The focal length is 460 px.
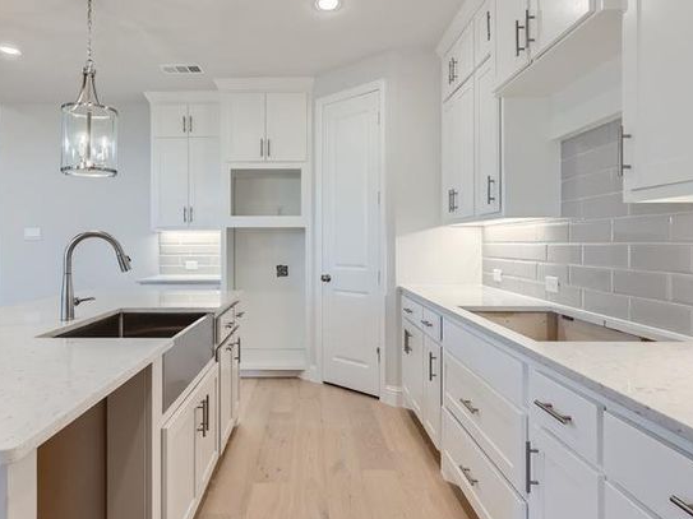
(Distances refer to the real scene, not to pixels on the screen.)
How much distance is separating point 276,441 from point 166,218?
8.72ft

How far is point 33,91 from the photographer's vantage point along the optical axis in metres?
4.41

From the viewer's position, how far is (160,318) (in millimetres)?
2389

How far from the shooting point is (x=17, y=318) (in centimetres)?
182

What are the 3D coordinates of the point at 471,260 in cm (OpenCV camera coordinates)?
(94, 0, 368)

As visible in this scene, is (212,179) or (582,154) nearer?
(582,154)

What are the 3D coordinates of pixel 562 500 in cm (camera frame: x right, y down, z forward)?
(59, 67, 139)

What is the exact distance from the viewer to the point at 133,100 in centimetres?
485

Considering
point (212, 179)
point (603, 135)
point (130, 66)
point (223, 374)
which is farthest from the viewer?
point (212, 179)

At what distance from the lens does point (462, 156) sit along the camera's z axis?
308cm

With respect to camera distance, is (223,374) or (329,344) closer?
(223,374)

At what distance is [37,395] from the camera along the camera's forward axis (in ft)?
2.94

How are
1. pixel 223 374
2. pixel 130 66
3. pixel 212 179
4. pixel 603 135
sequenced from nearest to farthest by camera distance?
pixel 603 135, pixel 223 374, pixel 130 66, pixel 212 179

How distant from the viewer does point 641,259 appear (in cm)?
191

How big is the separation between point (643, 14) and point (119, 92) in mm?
4630

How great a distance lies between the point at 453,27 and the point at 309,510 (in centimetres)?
308

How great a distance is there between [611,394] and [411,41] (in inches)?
122

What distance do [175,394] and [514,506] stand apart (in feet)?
4.10

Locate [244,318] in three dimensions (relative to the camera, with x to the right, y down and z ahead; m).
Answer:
(-1.05, 0.58, 4.52)

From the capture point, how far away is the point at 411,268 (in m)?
3.67

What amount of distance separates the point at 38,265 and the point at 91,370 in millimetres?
4851

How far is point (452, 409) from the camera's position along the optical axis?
2401 millimetres
